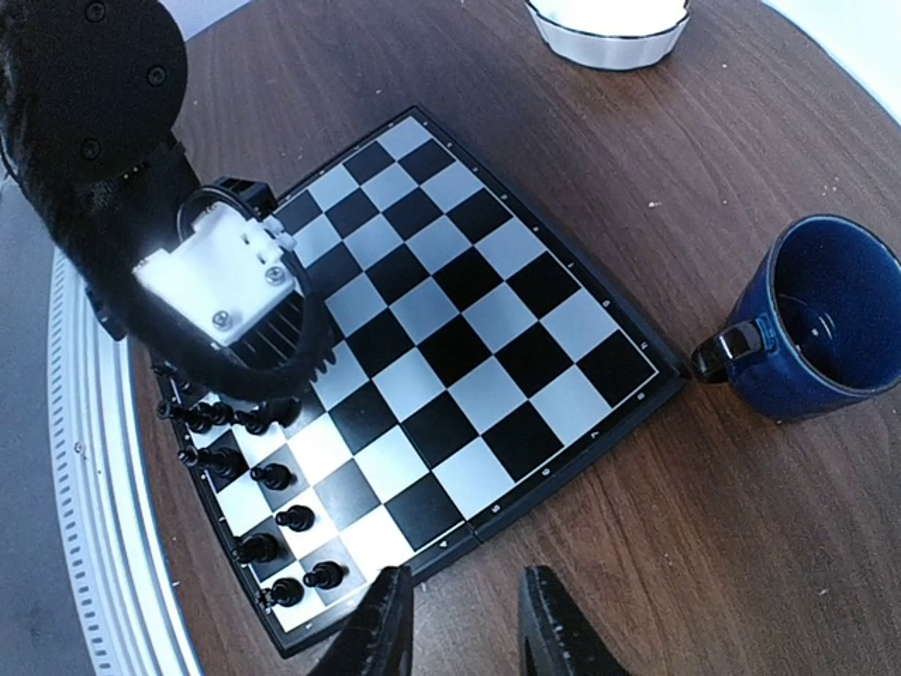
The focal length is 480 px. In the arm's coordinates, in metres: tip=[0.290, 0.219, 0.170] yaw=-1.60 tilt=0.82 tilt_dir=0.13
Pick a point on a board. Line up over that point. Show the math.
Board: at (496, 365)
Going straight down, the gripper lands at: (518, 548)
Error right in the image: about -0.007 m
Error up in the image: about 0.098 m
Image right, in the arm's axes = (cos(yaw), sin(yaw)) = (cos(-1.60), sin(-1.60)) = (-0.029, -1.000)
Image up, in the arm's axes = (-sin(yaw), cos(yaw)) = (1.000, -0.029)
Move = error right * image right + error up * image up = -0.007 * (-0.029, -1.000) + 0.098 * (1.000, -0.029) = (0.098, 0.004) m
Goal = tip + move = (0.290, 0.219) + (0.098, 0.004) = (0.388, 0.223) m
Distance to move = sqrt(0.098^2 + 0.004^2) = 0.098 m
Lined up to begin with (within 0.02 m)? 0.098 >= 0.02, so no
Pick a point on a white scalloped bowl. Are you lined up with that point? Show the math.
White scalloped bowl: at (608, 52)
Going straight down, the gripper lands at: (518, 548)
Error right in the image: about 0.098 m
Error up in the image: about 0.335 m
Image right, in the arm's axes = (cos(yaw), sin(yaw)) = (cos(-1.60), sin(-1.60)) = (-0.029, -1.000)
Image up, in the arm's axes = (-sin(yaw), cos(yaw)) = (1.000, -0.029)
Move = error right * image right + error up * image up = 0.098 * (-0.029, -1.000) + 0.335 * (1.000, -0.029) = (0.332, -0.108) m
Goal = tip + move = (0.290, 0.219) + (0.332, -0.108) = (0.622, 0.111) m
Distance to move = sqrt(0.332^2 + (-0.108)^2) = 0.349 m
Lined up (within 0.02 m)? 0.349 >= 0.02, so no
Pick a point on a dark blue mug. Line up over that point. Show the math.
Dark blue mug: at (834, 337)
Going straight down, the gripper lands at: (518, 548)
Error right in the image: about 0.198 m
Error up in the image: about 0.095 m
Image right, in the arm's axes = (cos(yaw), sin(yaw)) = (cos(-1.60), sin(-1.60)) = (-0.029, -1.000)
Image up, in the arm's axes = (-sin(yaw), cos(yaw)) = (1.000, -0.029)
Move = error right * image right + error up * image up = 0.198 * (-0.029, -1.000) + 0.095 * (1.000, -0.029) = (0.089, -0.201) m
Goal = tip + move = (0.290, 0.219) + (0.089, -0.201) = (0.379, 0.018) m
Distance to move = sqrt(0.089^2 + (-0.201)^2) = 0.220 m
Lined up to begin with (within 0.02 m)? 0.220 >= 0.02, so no
